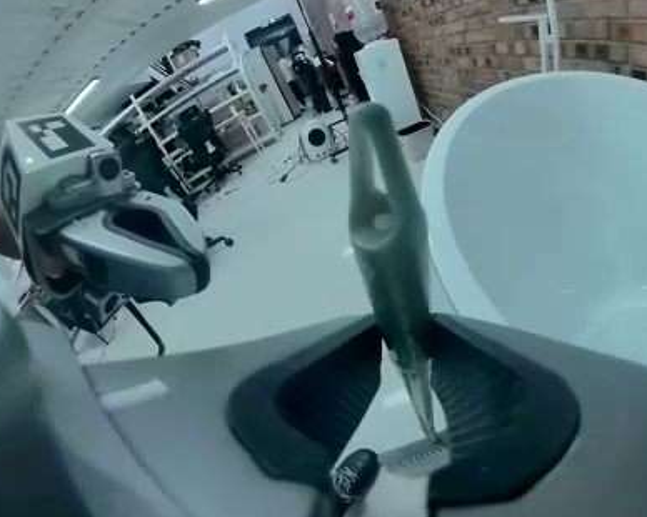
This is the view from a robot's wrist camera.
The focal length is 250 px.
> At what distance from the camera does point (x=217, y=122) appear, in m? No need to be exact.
3.90 m
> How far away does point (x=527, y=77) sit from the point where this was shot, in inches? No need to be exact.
12 in
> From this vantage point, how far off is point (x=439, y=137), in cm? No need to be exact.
33 cm
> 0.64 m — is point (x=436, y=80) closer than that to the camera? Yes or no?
no
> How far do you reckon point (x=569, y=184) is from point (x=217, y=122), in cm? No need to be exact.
474 cm
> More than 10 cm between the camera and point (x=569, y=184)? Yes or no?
yes
